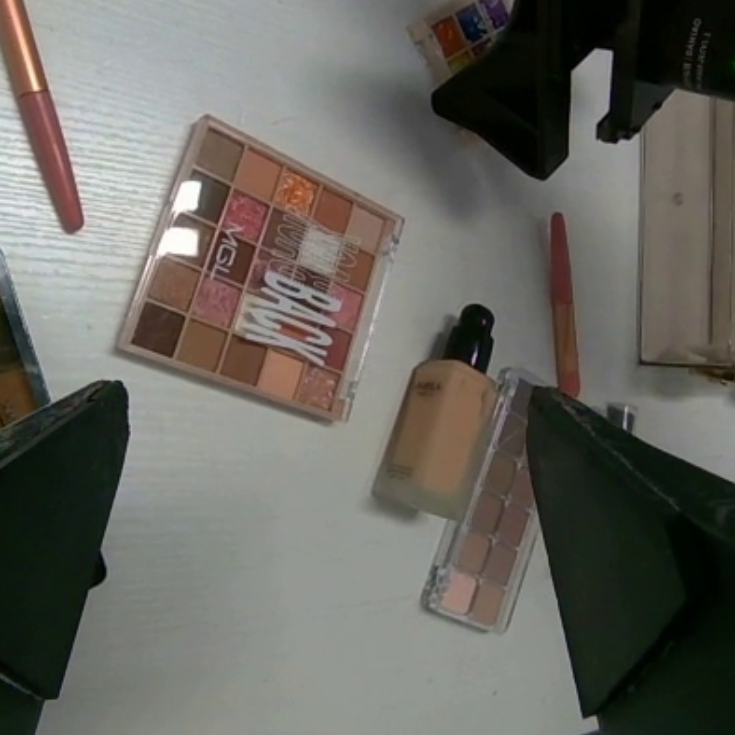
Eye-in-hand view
[request] If a grasp were aimed at the exact centre of this view, on which side of the narrow nude palette @ <487, 506> would the gripper close, left or right?
[reply] Left.
[request] If the wrist camera were rolled a full turn about its viewing axis before the shot, which side of the square pink palette @ <260, 269> would the beige bottle @ <441, 422> appear on, left or right?
[reply] Right.
[request] From the camera's viewpoint, should the square pink palette @ <260, 269> be moved left or right to close the sideways gap to the beige bottle @ <441, 422>?
[reply] Right.
